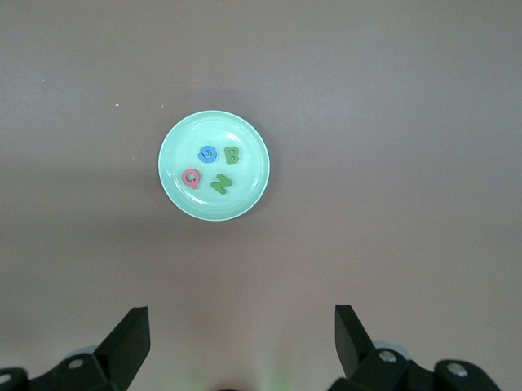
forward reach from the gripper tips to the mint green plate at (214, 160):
43cm.
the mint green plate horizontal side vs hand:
Left.
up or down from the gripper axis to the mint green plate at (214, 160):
Up.
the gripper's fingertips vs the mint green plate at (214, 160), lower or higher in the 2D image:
Lower.
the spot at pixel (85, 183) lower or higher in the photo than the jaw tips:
Higher.
